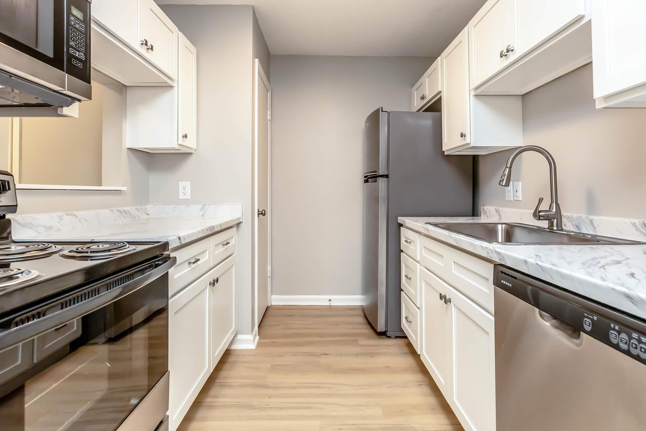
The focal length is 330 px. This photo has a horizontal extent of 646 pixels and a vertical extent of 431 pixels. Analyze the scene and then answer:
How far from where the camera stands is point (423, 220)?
222cm

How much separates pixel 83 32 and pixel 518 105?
85.2 inches

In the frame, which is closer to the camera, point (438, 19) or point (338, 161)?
point (438, 19)

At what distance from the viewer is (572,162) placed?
5.25ft

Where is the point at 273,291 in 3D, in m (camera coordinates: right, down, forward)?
(-0.50, 0.76, 3.31)

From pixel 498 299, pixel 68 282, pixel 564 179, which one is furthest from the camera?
pixel 564 179

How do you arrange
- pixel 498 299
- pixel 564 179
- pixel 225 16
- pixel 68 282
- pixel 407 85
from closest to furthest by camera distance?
pixel 68 282, pixel 498 299, pixel 564 179, pixel 225 16, pixel 407 85

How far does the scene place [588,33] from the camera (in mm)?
1186

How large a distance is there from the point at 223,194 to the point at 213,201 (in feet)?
0.29

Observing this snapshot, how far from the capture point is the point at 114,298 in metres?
0.82

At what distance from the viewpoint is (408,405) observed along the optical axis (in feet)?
5.53

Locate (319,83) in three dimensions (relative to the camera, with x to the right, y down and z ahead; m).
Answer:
(-0.03, -1.29, 3.27)

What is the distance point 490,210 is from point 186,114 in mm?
2147

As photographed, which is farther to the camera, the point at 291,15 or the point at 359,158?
the point at 359,158

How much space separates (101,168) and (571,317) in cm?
232

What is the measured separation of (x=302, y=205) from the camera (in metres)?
3.29

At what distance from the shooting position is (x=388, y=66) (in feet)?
10.7

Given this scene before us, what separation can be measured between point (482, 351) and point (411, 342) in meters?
1.05

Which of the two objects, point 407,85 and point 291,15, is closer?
point 291,15

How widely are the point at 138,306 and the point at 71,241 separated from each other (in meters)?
0.45

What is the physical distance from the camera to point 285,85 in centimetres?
326

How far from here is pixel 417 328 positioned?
202 centimetres

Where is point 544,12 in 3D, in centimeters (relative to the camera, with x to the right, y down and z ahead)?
(83, -77, 128)
